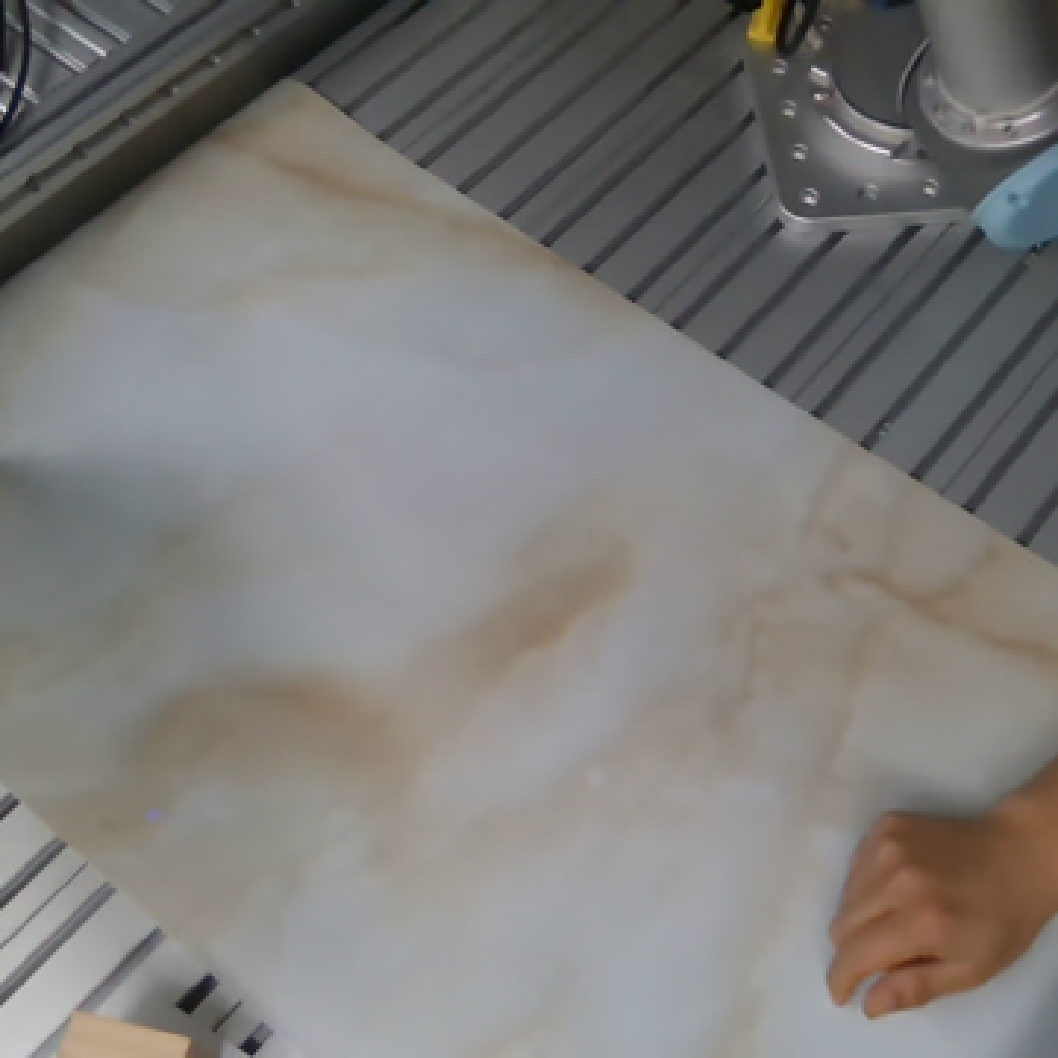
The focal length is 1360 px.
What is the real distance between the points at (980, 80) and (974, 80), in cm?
0.3
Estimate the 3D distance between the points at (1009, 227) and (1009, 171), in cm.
4.0
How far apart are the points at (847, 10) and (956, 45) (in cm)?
22.9
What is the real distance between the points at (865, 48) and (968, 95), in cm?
17.9
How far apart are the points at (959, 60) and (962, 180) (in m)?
0.128
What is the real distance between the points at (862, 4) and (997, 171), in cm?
17.6
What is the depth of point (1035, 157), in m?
0.835
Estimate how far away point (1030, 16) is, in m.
0.732
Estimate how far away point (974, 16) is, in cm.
72.7
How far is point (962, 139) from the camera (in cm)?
83.9
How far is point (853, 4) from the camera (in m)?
0.947
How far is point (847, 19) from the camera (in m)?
0.964
